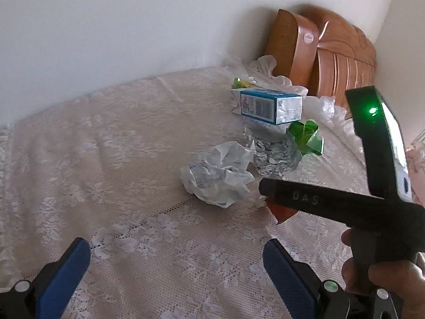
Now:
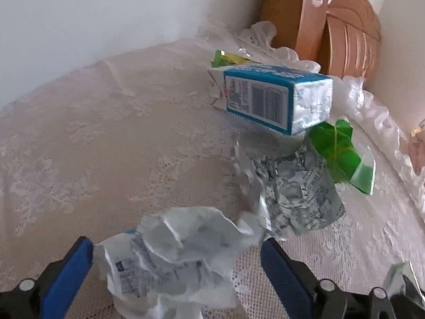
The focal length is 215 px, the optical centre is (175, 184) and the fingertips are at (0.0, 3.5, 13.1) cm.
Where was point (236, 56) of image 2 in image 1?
[247, 82]
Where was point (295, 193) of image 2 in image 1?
[280, 157]
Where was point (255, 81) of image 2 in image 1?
[257, 97]
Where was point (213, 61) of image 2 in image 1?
[232, 85]
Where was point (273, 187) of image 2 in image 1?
[267, 153]
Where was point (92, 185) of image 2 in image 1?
[167, 144]
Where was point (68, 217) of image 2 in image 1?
[154, 160]
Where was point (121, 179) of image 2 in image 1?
[183, 143]
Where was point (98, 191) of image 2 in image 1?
[171, 148]
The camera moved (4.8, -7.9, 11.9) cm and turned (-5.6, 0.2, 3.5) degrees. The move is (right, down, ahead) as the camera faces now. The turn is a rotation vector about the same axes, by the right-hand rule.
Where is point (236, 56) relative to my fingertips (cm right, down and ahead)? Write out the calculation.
Same point in image 1: (247, 82)
Lens distortion: too large to triangulate
Estimated depth: about 22.3 cm
Right of the camera: about 7.5 cm
Down from the camera: about -15.7 cm
Offset = (right, down, depth) - fingertips = (7.5, -15.7, 22.3) - (0.0, 3.5, 13.1) = (7.5, -19.2, 9.2) cm
Between the fingers? no
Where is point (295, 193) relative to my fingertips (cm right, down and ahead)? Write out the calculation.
Same point in image 1: (280, 157)
Lens distortion: too large to triangulate
Estimated depth: about 14.7 cm
Right of the camera: about 9.3 cm
Down from the camera: about 0.7 cm
Offset = (right, down, depth) - fingertips = (9.3, 0.7, 14.7) - (0.0, 3.5, 13.1) = (9.3, -2.8, 1.6) cm
Between the fingers? no
